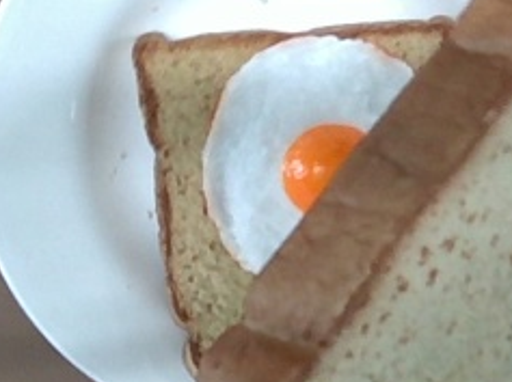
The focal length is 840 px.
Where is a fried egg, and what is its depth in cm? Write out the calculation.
Pixel: (307, 156)
Opposite edges: (211, 218), (350, 39)
Size in pixels = √((350 - 211)² + (218 - 39)²) = 227 px
Actual size ≈ 8.0 cm
Depth = focal length · actual size / size in pixels = 840 · 8.0 / 227 = 29.6 cm
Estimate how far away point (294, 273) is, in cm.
15.8
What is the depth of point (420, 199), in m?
0.157
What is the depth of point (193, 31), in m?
0.297
